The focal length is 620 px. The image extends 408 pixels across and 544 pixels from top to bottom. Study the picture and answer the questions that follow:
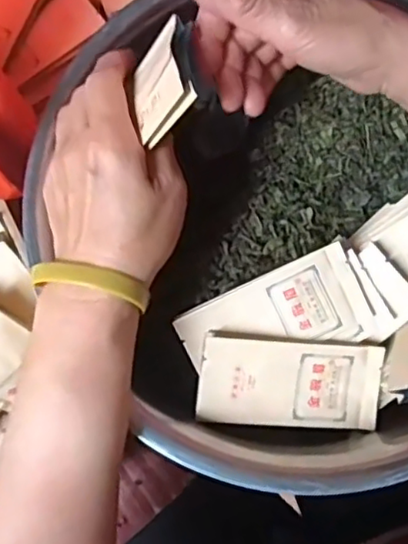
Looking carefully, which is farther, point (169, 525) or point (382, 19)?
point (169, 525)

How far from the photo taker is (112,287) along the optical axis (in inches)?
12.76

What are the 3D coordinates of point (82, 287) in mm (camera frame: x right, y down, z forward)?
(-61, 7, 326)

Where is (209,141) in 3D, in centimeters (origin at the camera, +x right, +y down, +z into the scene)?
(0.4, -9.6, 44.9)

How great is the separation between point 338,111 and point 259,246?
109 mm

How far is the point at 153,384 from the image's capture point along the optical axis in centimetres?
38.5

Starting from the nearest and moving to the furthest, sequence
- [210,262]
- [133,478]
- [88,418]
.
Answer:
[88,418], [210,262], [133,478]

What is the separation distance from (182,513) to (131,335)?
174 millimetres

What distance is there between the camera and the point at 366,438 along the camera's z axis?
1.267 ft

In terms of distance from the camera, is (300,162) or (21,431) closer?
(21,431)

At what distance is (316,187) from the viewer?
41.2 centimetres

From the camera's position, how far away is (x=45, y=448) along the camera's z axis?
0.321 meters

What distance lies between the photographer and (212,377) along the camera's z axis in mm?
373

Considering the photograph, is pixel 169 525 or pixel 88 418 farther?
pixel 169 525

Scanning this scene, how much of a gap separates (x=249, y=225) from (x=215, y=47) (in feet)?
0.400

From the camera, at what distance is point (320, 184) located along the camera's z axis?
1.352 feet

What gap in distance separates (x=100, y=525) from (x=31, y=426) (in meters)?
0.059

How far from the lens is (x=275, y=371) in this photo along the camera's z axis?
37.6 cm

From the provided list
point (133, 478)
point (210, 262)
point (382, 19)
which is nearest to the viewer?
point (382, 19)

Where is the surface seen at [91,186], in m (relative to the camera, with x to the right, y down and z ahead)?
(-0.059, -0.046, 0.330)

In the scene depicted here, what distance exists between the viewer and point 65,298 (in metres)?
0.330

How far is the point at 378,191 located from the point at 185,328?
0.537 ft

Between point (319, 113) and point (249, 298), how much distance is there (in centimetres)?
13.9
